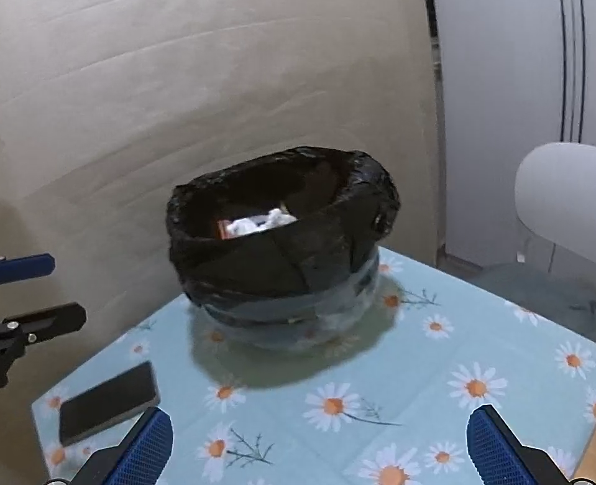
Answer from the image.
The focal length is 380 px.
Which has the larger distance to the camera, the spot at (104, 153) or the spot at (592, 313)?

The spot at (592, 313).

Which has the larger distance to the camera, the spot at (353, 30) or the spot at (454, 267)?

The spot at (454, 267).

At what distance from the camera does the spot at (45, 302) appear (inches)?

19.7 in.

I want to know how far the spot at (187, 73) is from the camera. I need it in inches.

22.2 in.

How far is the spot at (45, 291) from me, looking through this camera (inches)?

19.5 in.

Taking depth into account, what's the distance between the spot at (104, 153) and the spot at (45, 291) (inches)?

8.9 in.

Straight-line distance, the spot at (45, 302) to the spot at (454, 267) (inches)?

61.6 in.

